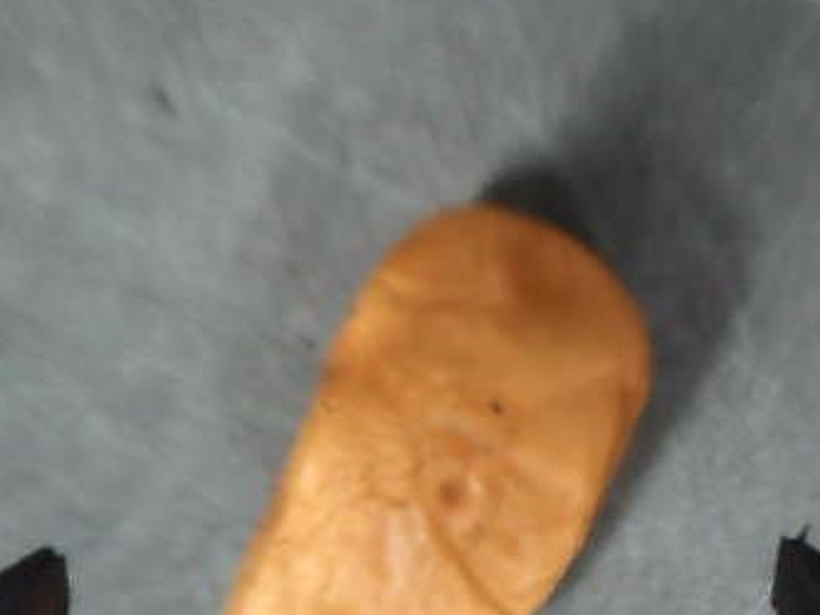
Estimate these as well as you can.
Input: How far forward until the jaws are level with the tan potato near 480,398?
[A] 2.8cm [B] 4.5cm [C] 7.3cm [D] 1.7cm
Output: [B]
